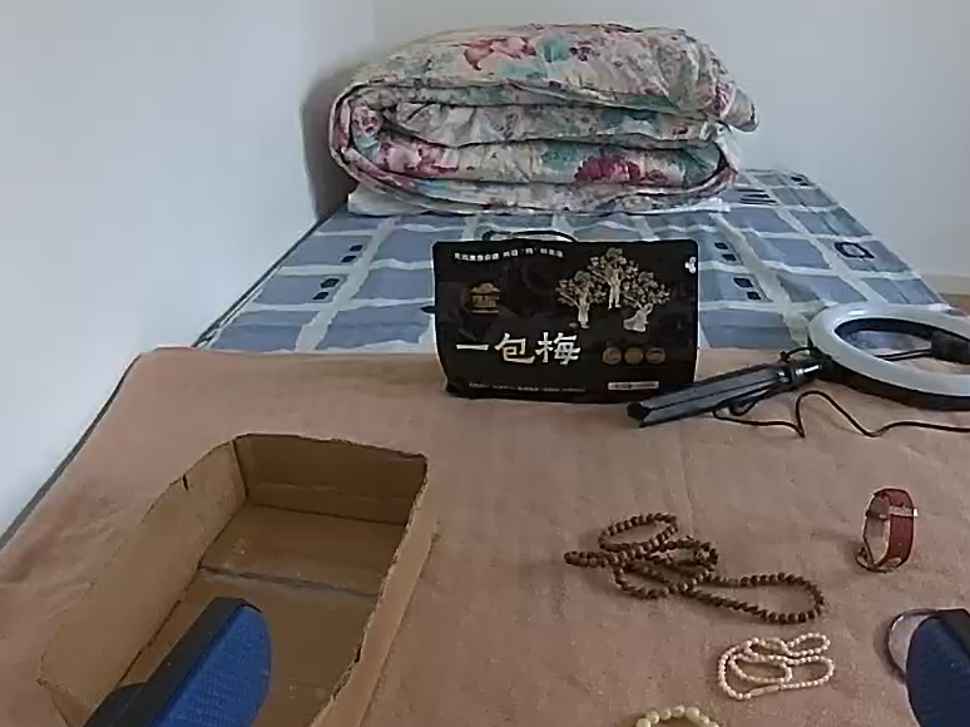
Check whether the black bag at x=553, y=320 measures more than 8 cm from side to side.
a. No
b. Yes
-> b. Yes
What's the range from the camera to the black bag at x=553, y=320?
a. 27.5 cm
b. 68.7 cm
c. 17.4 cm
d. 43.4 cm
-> b. 68.7 cm
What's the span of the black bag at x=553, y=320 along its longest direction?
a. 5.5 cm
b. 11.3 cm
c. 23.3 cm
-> c. 23.3 cm
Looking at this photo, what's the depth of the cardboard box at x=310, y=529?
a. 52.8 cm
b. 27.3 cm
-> a. 52.8 cm
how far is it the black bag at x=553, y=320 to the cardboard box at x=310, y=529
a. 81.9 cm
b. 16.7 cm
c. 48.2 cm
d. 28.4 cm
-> d. 28.4 cm
